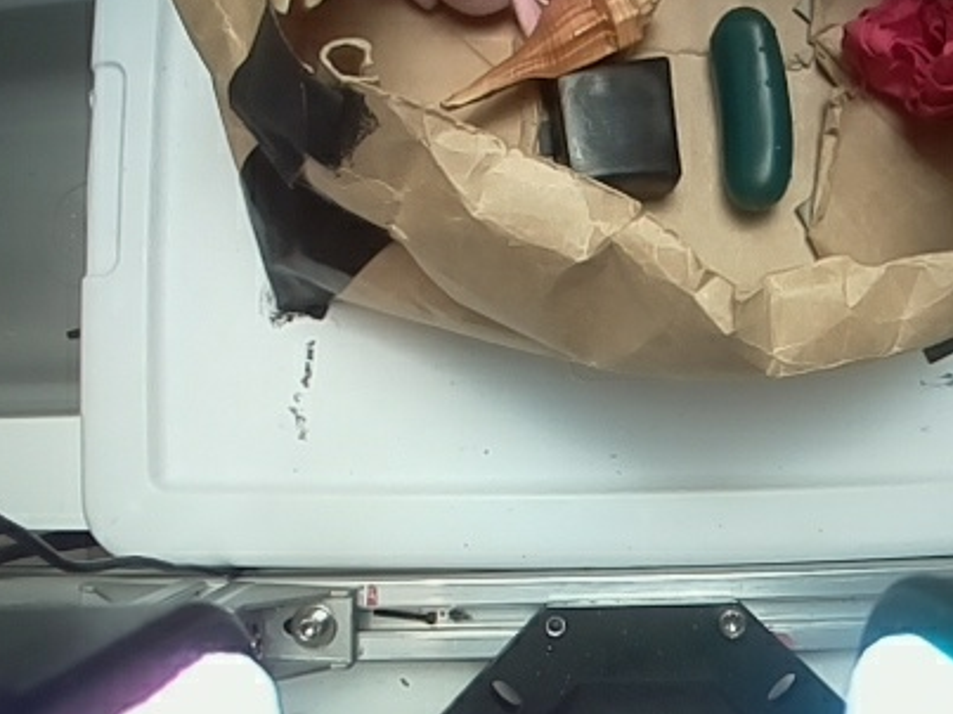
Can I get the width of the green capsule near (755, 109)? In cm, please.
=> 2.5 centimeters
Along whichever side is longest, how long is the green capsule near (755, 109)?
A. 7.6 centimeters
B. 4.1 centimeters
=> A. 7.6 centimeters
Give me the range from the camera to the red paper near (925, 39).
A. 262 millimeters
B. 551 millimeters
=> A. 262 millimeters
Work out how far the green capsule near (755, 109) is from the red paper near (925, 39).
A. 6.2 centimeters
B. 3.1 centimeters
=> A. 6.2 centimeters
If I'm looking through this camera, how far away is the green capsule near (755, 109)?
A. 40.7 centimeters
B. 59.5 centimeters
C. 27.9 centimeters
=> C. 27.9 centimeters
